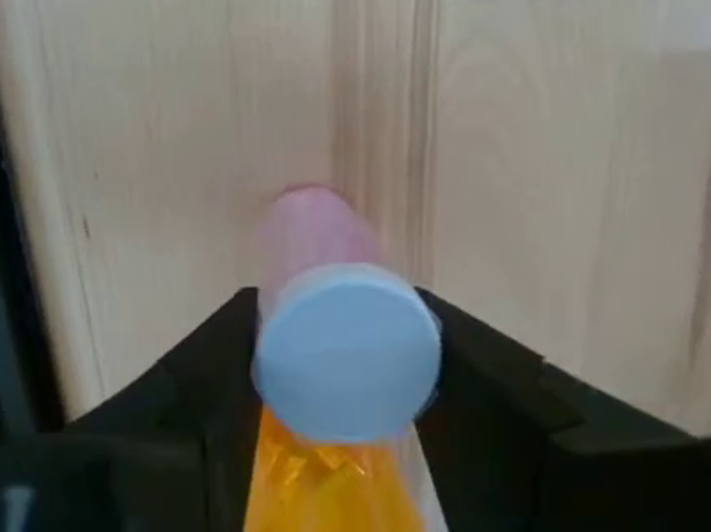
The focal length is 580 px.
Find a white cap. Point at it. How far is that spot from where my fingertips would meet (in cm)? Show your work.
Where the fingertips would meet: at (346, 308), depth: about 10.9 cm
White cap: at (348, 353), depth: about 8.0 cm
Forward = object depth - fingertip depth = 8.0 - 10.9 = -2.9 cm
Right of the fingertips: about -0.2 cm
Down from the fingertips: about 0.1 cm
Total distance = sqrt(forward^2 + right^2 + down^2) = sqrt((-2.9)^2 + (-0.2)^2 + 0.1^2) = 2.9 cm
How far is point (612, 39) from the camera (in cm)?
13.7
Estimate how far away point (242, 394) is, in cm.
7.3
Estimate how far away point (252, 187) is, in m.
0.141
